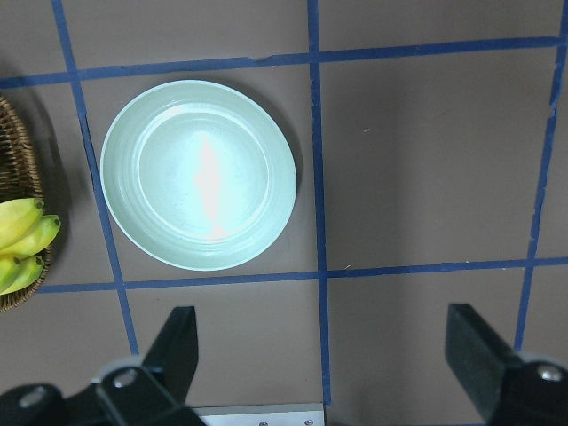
How do I reposition the tool tip sideways and up or down so it's aimed at the mint-green plate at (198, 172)? Give it in metres.
0.115 meters to the left / 0.022 meters up
How far should I advance the hand so its fingertips are level with the mint-green plate? Give it in metres.
0.283 meters
